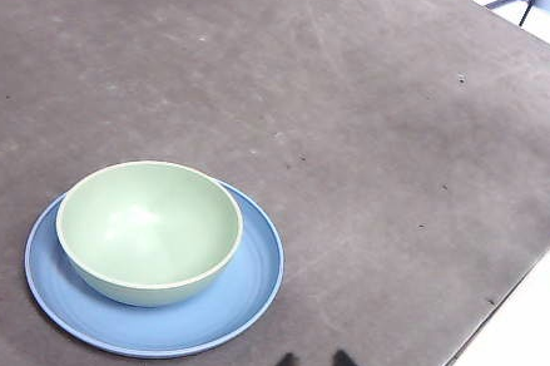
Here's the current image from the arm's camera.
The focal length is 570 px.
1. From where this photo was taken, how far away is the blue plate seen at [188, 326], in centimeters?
44.4
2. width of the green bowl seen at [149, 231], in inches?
5.4
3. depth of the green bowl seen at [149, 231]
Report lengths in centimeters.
50.6
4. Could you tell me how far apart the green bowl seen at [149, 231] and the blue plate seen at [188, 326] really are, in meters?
0.108
